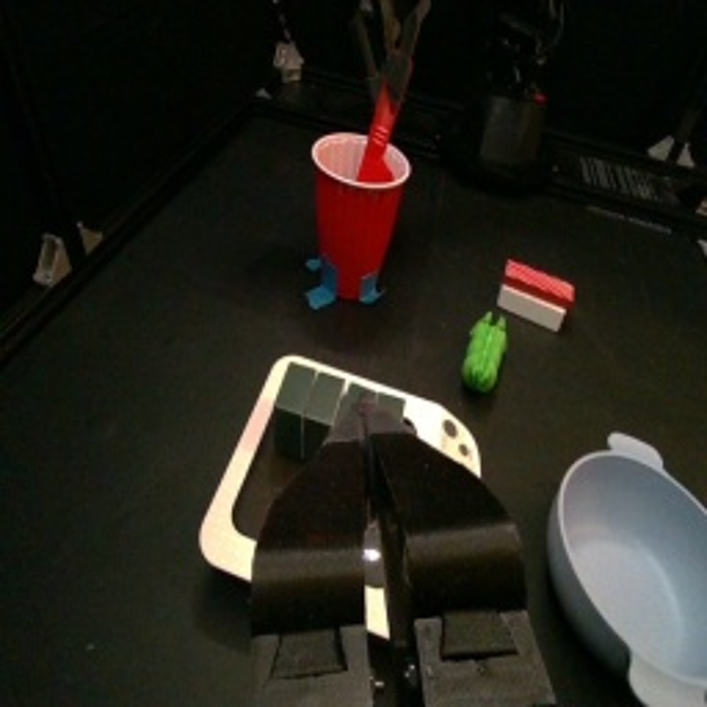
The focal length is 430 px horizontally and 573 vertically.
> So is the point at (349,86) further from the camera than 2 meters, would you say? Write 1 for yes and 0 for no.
0
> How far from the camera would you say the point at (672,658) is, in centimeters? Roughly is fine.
27 centimeters, roughly.
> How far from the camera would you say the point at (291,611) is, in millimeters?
It's about 70 millimeters away.
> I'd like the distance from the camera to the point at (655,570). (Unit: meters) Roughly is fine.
Roughly 0.30 meters.
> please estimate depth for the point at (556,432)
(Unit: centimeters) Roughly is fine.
It's about 38 centimeters away.
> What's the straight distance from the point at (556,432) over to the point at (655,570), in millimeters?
106 millimeters or so.
